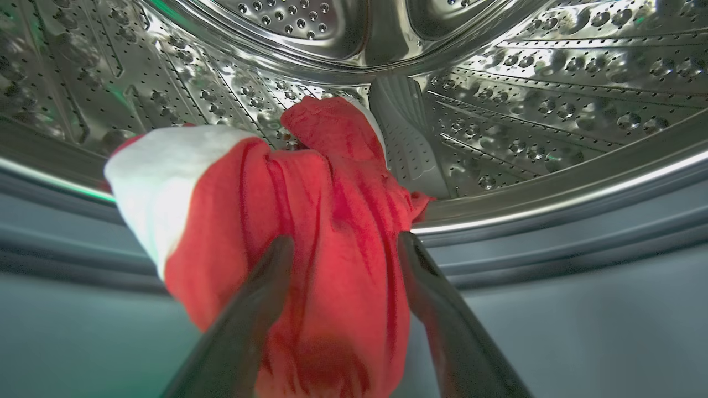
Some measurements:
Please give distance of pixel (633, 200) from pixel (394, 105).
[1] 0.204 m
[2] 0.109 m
[1] 0.204 m

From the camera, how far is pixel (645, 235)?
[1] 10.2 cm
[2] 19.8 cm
[1] 10.2 cm

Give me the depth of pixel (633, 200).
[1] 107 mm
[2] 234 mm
[1] 107 mm

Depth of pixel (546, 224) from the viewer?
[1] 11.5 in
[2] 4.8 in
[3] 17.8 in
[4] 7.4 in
[2] 4.8 in

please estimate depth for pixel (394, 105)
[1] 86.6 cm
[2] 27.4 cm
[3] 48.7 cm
[2] 27.4 cm

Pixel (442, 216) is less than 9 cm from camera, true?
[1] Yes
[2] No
[2] No

